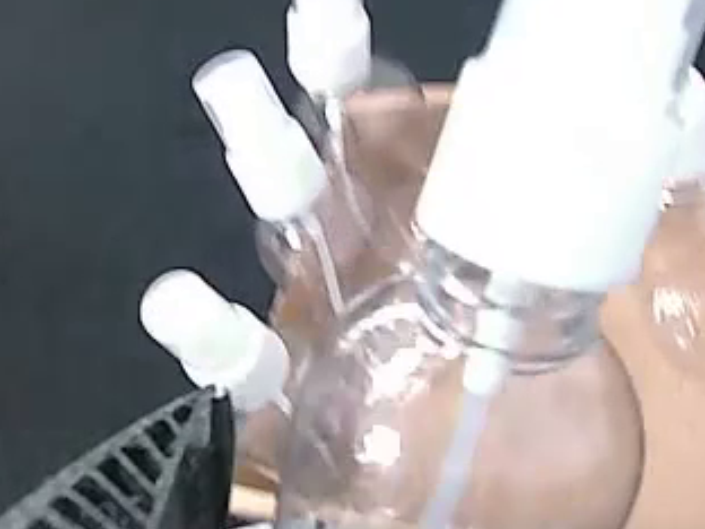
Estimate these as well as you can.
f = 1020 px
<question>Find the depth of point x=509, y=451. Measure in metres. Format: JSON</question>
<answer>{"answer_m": 0.113}</answer>
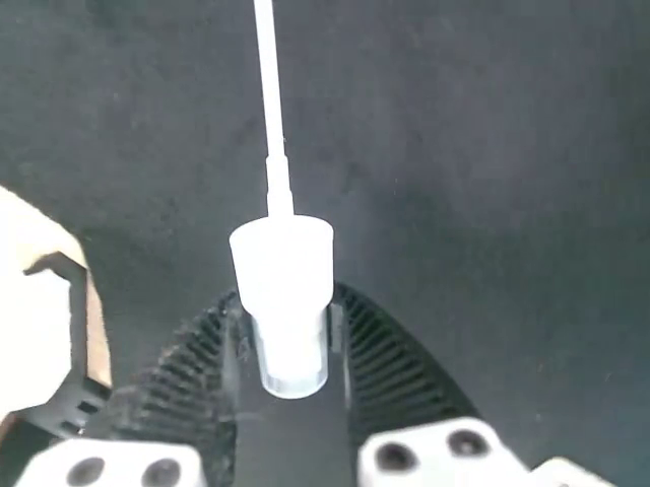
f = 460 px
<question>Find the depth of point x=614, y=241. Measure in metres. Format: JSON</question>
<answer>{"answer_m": 0.179}</answer>
